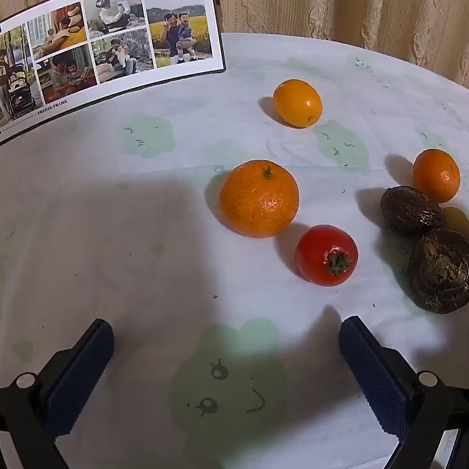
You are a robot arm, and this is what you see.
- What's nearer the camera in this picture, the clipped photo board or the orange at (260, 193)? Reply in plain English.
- For the clipped photo board versus the orange at (260, 193), closer to the camera is the orange.
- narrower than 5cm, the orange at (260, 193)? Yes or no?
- yes
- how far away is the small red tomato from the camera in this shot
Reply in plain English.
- The distance from the camera to the small red tomato is 11.0cm.
